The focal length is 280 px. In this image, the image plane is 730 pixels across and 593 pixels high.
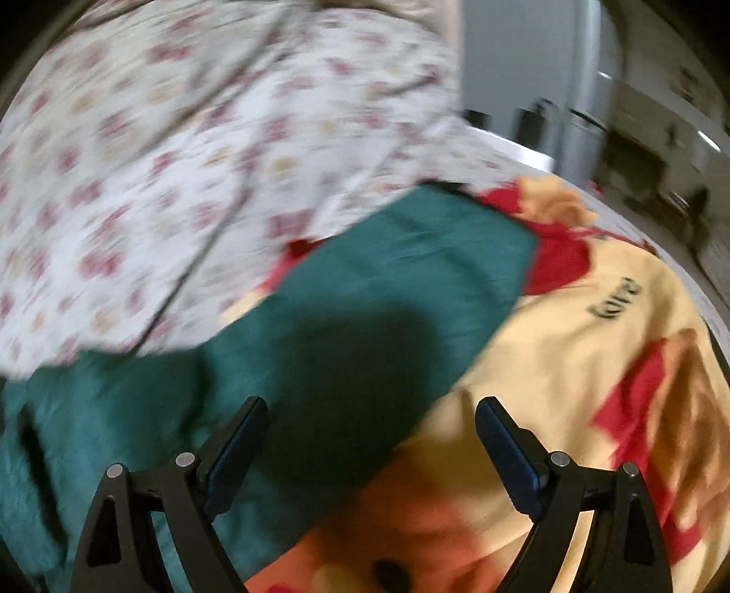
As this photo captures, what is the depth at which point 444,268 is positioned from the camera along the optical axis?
0.161m

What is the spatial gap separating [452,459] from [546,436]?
5.2cm

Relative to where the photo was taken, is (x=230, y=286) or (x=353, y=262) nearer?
(x=353, y=262)

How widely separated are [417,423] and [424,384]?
0.072ft

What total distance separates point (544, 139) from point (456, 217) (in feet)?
1.246

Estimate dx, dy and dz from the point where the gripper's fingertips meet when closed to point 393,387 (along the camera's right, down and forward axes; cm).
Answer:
(1.2, -0.3, 1.5)

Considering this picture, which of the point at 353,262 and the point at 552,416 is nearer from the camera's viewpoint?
the point at 552,416

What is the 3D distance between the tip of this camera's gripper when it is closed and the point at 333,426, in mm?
28

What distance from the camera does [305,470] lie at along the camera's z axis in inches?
5.16

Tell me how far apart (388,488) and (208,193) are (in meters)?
0.262

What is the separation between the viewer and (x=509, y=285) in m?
0.148

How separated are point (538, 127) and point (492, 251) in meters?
0.390

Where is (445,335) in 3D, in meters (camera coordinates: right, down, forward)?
(0.041, 0.007, 0.146)

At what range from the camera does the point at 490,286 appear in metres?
0.150

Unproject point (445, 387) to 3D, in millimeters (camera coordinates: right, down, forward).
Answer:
(41, 35, 143)

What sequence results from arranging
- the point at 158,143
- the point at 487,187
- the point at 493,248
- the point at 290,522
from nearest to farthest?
the point at 290,522 → the point at 493,248 → the point at 158,143 → the point at 487,187

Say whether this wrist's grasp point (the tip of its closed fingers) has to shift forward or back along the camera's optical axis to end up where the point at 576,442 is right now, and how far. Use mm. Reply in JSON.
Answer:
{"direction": "back", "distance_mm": 24}

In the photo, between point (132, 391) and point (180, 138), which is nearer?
point (132, 391)

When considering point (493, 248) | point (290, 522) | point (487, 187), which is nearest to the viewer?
point (290, 522)

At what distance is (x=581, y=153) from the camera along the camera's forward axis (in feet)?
1.170

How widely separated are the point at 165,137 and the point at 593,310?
401 millimetres

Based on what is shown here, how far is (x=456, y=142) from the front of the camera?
1.066 ft

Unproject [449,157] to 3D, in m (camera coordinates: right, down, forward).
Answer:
(0.104, -0.210, 0.302)

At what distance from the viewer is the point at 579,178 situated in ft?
1.307

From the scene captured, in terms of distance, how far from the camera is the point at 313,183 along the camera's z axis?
242 mm

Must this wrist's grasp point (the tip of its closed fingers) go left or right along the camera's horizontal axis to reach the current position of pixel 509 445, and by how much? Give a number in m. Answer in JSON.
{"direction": "right", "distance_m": 0.045}

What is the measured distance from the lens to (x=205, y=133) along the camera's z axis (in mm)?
193
